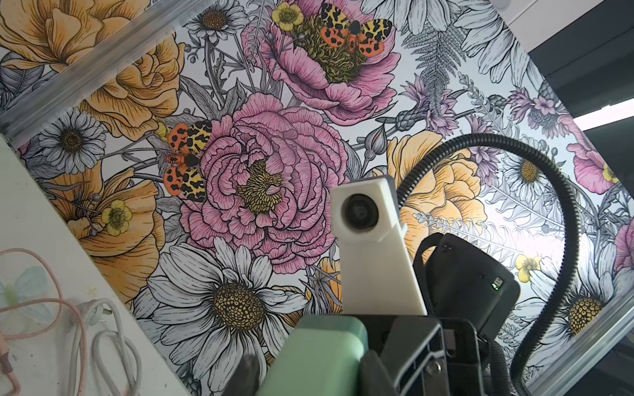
How far back from the lens is the spot at [61, 161], in cm? Digits only.
Answer:
59.8
State how much farther from the camera the spot at [211, 74] is than the spot at [96, 383]. Use cm. Digits only.
Answer:
25.3
Distance of the spot at [592, 174] from the lens, in cm? Digits only.
Answer:
70.4
Need to know if the spot at [123, 266] is further from the camera than the spot at [469, 58].
Answer:
No
How far from the camera would you say the spot at [107, 224] is, in cm? Digits only.
Answer:
59.7
Please determine how far apart the spot at [211, 74] and the spot at [123, 266] are. Use cm. Digits only.
Answer:
40.0
Please compute the straight-line distance between the spot at [469, 58] and the spot at [96, 383]. Use cm. Digits only.
Answer:
85.4
